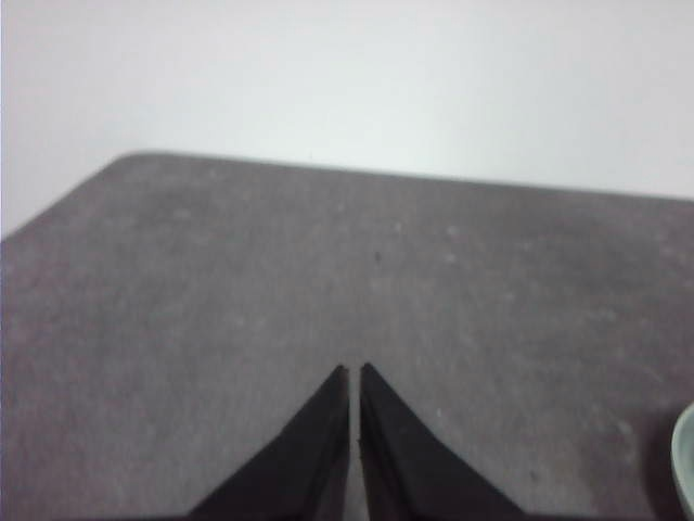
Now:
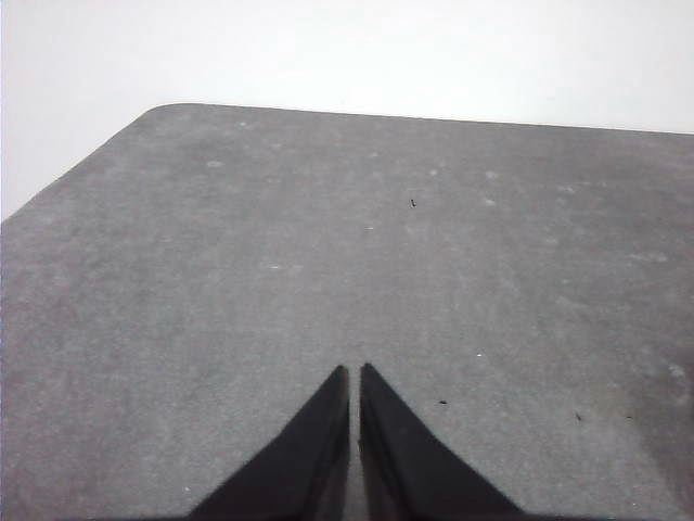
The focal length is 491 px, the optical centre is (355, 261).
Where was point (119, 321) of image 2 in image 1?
[77, 379]
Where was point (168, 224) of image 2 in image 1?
[132, 275]
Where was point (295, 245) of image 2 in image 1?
[260, 299]
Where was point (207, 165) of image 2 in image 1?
[175, 215]
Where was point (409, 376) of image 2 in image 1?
hidden
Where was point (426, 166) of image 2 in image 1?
[391, 220]
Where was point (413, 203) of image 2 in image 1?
[378, 257]
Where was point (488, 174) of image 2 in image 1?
[449, 229]
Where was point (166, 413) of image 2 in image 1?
[121, 477]
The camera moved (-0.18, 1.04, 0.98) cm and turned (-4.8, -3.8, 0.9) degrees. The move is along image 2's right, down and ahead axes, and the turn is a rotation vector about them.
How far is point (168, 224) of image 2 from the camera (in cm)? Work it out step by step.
In image 1: (132, 275)
Lens distortion: small
Corrected for the turn = (132, 275) rotated by (4.8, 3.8, -0.9) degrees = (170, 237)
Parallax in y = 237 - 224 = 13 px
Pixels from centre = 237 - 261 = -24 px
Depth = (focal length * move down - pixels from centre * move ahead) / parallax = (491 * 1.04 - (-24) * 0.98) / 13 = (510.64 - (-23.52)) / 13 = 534.16 / 13 = 41.1 cm
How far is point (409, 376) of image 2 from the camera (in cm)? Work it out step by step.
In image 1: hidden, so can't triangulate
Estimated depth: about 28.1 cm
